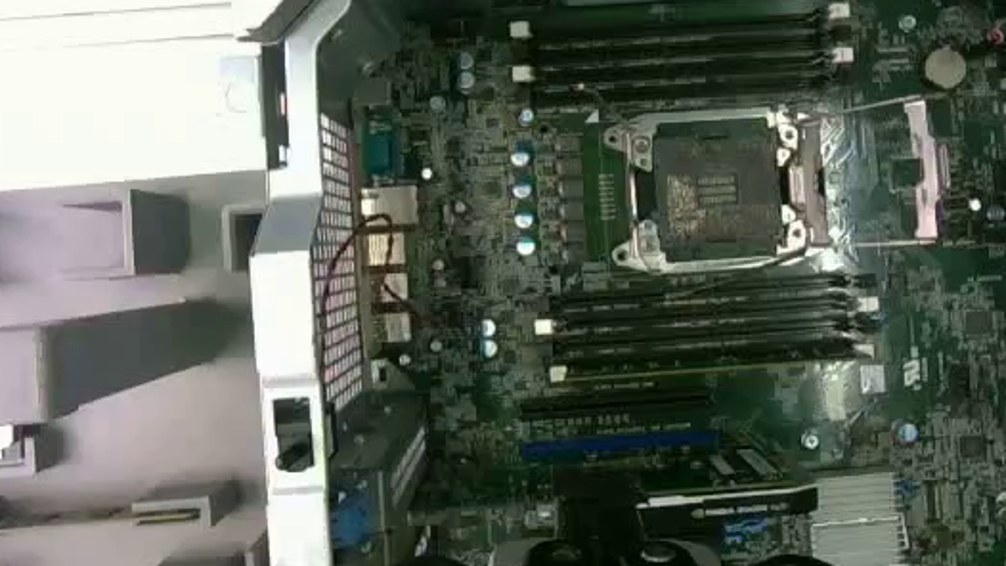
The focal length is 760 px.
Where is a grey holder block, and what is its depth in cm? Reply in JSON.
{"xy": [27, 375], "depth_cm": 22.5}
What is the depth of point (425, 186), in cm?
35.7
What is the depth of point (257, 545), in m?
0.33
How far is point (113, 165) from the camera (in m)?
0.37
